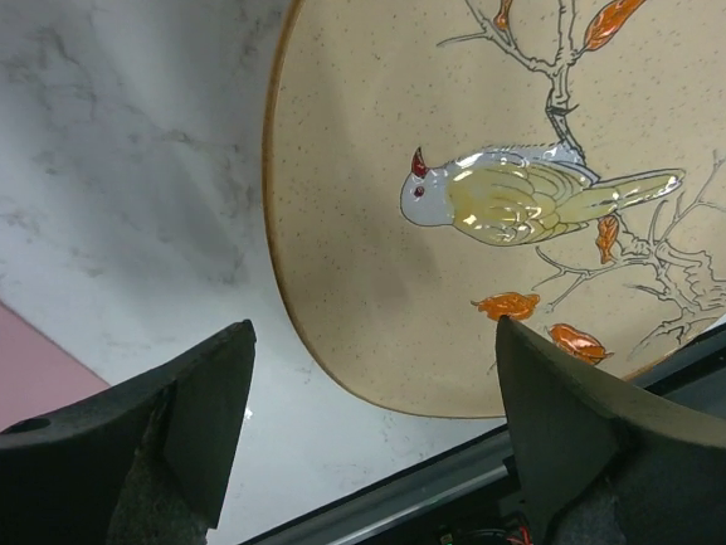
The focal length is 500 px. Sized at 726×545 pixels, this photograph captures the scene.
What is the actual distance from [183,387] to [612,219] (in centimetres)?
15.3

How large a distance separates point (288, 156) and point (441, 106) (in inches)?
1.82

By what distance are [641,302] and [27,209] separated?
0.216 metres

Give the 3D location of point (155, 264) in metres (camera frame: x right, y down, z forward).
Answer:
(-0.064, -0.002, 0.154)

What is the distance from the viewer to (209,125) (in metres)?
0.133

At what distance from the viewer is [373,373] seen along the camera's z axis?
17.2 centimetres

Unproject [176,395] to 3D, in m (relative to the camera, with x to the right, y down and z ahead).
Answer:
(-0.034, 0.023, 0.092)

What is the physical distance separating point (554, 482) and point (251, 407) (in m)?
0.134

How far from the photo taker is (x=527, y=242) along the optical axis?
0.561 ft

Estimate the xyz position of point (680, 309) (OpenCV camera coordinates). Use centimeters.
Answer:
(13.1, 1.5, 19.8)

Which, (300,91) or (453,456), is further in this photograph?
(453,456)

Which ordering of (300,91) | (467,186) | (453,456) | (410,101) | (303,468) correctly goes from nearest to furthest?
(300,91), (410,101), (467,186), (303,468), (453,456)

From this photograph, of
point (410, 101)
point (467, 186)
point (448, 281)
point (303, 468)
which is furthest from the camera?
point (303, 468)

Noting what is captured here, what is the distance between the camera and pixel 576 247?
17.8 cm

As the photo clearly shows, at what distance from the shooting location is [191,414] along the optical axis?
0.100 meters

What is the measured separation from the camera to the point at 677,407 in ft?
0.259

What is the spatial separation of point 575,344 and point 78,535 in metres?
0.184

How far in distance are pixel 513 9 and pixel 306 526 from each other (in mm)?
266

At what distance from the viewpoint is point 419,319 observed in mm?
177

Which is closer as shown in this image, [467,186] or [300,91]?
[300,91]

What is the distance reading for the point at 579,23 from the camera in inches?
5.07

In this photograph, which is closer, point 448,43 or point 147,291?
point 448,43

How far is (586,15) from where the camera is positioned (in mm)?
128
